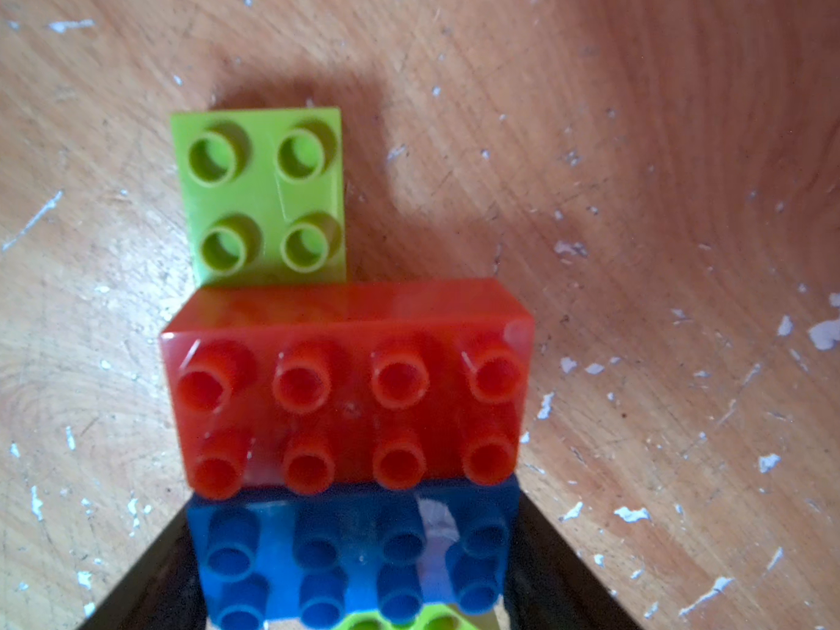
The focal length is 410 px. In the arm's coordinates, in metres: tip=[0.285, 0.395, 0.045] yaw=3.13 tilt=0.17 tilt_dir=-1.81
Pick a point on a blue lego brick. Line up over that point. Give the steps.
Blue lego brick: pixel (427, 547)
Where the gripper would land: (359, 431)
Error right in the picture ≈ 0.012 m
Error up in the picture ≈ 0.007 m (measured parallel to the ground, though from here the point appears below the landing spot)
Picture right, in the arm's axes = (cos(yaw), sin(yaw)) = (cos(3.13), sin(3.13)) = (-1.000, 0.012)
Picture up, in the arm's axes = (-sin(yaw), cos(yaw)) = (-0.012, -1.000)
Move = error right × picture right + error up × picture up = 0.012 × (-1.000, 0.012) + 0.007 × (-0.012, -1.000) = (-0.012, -0.007) m
Target = tip + move = (0.285, 0.395) + (-0.012, -0.007) = (0.273, 0.388) m
Distance to move = √((-0.012)² + (-0.007)²) = 0.014 m
Already lined up (within 0.02 m)? 0.014 < 0.02, so yes
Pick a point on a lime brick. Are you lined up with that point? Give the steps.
Lime brick: pixel (260, 163)
Where the gripper would land: (359, 431)
Error right in the picture ≈ -0.020 m
Error up in the picture ≈ 0.073 m
Picture right, in the arm's axes = (cos(yaw), sin(yaw)) = (cos(3.13), sin(3.13)) = (-1.000, 0.012)
Picture up, in the arm's axes = (-sin(yaw), cos(yaw)) = (-0.012, -1.000)
Move = error right × picture right + error up × picture up = -0.020 × (-1.000, 0.012) + 0.073 × (-0.012, -1.000) = (0.019, -0.073) m
Target = tip + move = (0.285, 0.395) + (0.019, -0.073) = (0.304, 0.322) m
Distance to move = √(0.019² + (-0.073)²) = 0.075 m
Lined up (within 0.02 m)? 0.075 ≥ 0.02, so no
